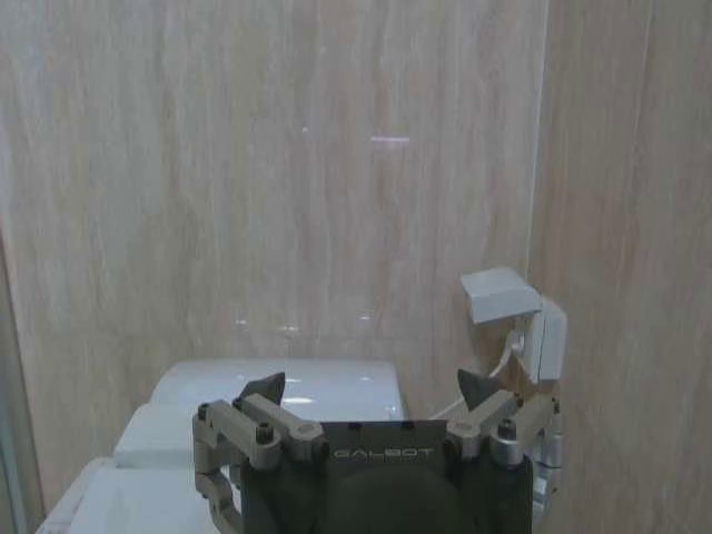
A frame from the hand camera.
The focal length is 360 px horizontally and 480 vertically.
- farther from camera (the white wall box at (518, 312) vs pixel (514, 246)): pixel (514, 246)
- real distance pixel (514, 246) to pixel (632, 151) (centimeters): 27.5
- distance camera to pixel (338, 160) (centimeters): 67.2
